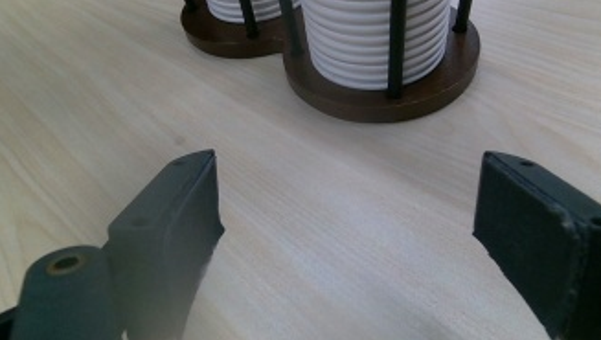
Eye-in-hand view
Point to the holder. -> column 438, row 81
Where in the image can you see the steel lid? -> Not in this picture
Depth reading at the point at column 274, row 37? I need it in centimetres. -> Around 23.8 cm
